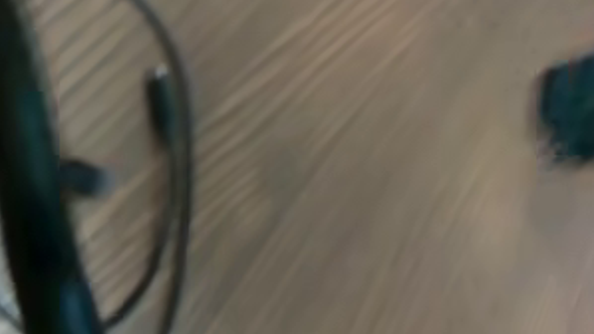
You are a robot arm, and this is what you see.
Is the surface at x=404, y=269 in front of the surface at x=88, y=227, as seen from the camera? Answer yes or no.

no

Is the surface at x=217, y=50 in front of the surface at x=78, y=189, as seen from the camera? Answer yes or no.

no

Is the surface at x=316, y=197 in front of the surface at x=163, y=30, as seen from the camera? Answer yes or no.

no

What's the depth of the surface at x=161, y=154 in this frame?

approximately 0.332m

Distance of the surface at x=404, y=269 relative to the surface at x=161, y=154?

approximately 0.206m

